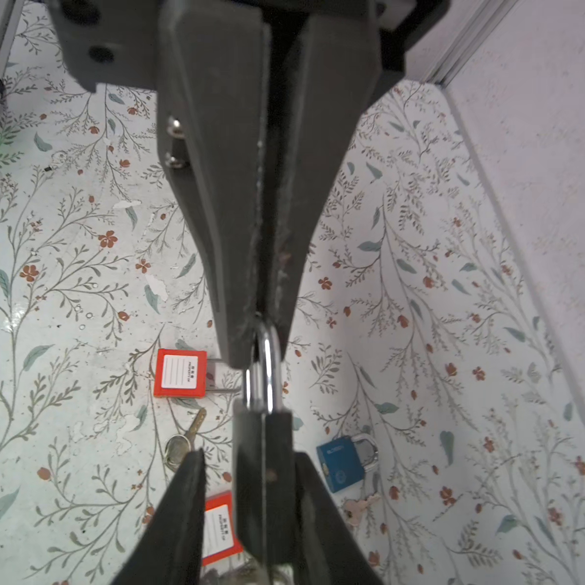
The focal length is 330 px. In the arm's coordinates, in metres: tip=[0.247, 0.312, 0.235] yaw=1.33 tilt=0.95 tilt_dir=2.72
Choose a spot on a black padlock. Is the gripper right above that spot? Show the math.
Black padlock: at (261, 481)
Going straight down, the gripper lands at: (244, 470)
Error right in the image ≈ -0.003 m
Error up in the image ≈ -0.002 m
Image right, in the arm's axes = (cos(yaw), sin(yaw)) = (cos(1.33), sin(1.33)) = (0.238, 0.971)
Image up, in the arm's axes = (-sin(yaw), cos(yaw)) = (-0.971, 0.238)
Move = error right × image right + error up × image up = -0.003 × (0.238, 0.971) + (-0.002) × (-0.971, 0.238) = (0.001, -0.003) m
Target = tip + move = (0.247, 0.312) + (0.001, -0.003) = (0.248, 0.309) m
Distance to move = √(0.001² + (-0.003)²) = 0.003 m
Lined up (within 0.02 m)? 0.003 < 0.02, so yes
